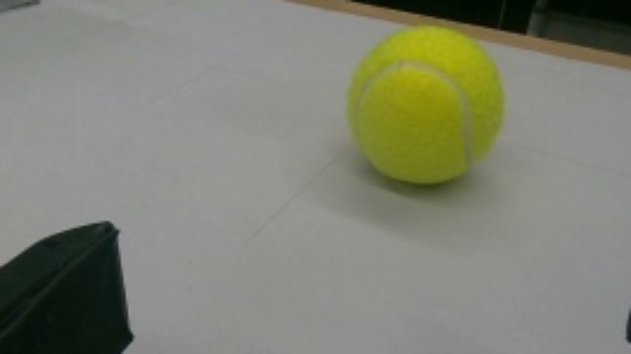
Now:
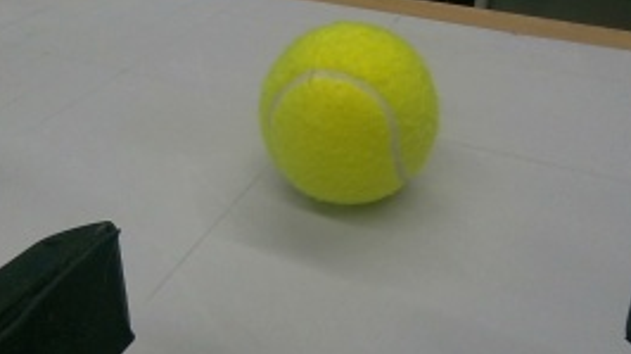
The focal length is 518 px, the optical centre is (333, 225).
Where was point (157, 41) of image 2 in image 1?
[243, 45]
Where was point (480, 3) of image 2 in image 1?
[532, 35]
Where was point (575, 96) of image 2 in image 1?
[624, 113]
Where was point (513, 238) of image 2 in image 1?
[563, 223]
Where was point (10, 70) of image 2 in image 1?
[118, 60]
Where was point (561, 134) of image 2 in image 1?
[609, 143]
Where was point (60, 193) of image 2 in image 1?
[167, 158]
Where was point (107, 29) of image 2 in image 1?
[199, 32]
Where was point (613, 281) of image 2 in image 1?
out of view
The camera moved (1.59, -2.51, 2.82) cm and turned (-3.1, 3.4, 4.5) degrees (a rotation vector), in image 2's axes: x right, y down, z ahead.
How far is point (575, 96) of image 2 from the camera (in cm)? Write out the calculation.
Same point in image 1: (624, 113)
Lens distortion: small
Without the rotation = (624, 113) rotated by (3.1, -3.4, -4.5) degrees = (578, 66)
Parallax in y = 66 − 96 = -30 px
Pixels from centre = 66 − 225 = -159 px
Depth = (focal length × move down − pixels from centre × move ahead) / parallax = (518 × (-2.51) − (-159) × 2.82) / (-30) = (-1300.18 − (-448.38)) / (-30) = -851.8 / (-30) = 28.4 cm
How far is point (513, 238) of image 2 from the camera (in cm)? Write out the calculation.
Same point in image 1: (563, 223)
Lens distortion: small
Without the rotation = (563, 223) rotated by (3.1, -3.4, -4.5) degrees = (526, 179)
Parallax in y = 179 − 238 = -59 px
Pixels from centre = 179 − 225 = -46 px
Depth = (focal length × move down − pixels from centre × move ahead) / parallax = (518 × (-2.51) − (-46) × 2.82) / (-59) = (-1300.18 − (-129.72)) / (-59) = -1170.46 / (-59) = 19.8 cm
